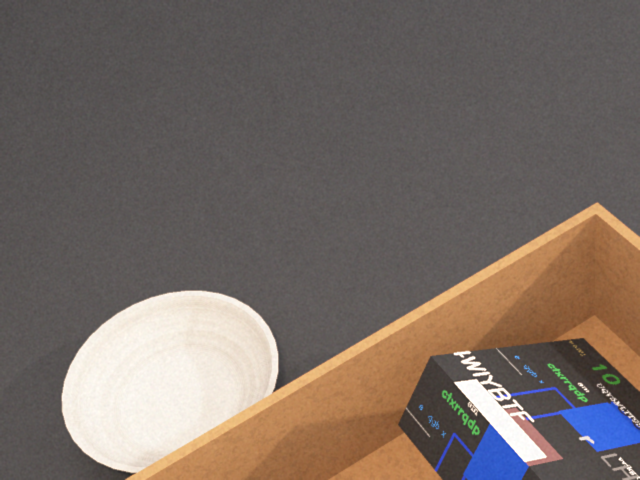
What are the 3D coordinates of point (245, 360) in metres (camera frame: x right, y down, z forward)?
(-0.037, 0.060, 0.560)

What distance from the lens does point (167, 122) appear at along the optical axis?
71.2 centimetres

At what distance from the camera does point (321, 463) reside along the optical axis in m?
0.500

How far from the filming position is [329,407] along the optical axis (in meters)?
0.478

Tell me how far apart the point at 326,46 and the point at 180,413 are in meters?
0.293

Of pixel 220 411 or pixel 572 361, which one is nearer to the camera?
pixel 572 361

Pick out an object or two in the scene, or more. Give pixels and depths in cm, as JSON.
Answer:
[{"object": "bowl", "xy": [166, 376], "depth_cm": 56.7}]

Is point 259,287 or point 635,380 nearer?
point 635,380

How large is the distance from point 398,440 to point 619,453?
0.385 ft

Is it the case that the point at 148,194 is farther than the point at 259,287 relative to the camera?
Yes

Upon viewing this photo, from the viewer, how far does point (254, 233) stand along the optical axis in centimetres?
63.1

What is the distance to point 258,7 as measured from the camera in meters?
0.781

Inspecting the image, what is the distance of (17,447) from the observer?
55.7 centimetres

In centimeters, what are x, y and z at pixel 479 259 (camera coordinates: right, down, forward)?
(8.4, 1.0, 59.0)

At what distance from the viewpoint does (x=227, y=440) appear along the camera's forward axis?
0.455 m

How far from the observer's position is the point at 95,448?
1.721 ft

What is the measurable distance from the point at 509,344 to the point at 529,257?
5.3 centimetres

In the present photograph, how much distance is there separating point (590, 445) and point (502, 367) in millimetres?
48
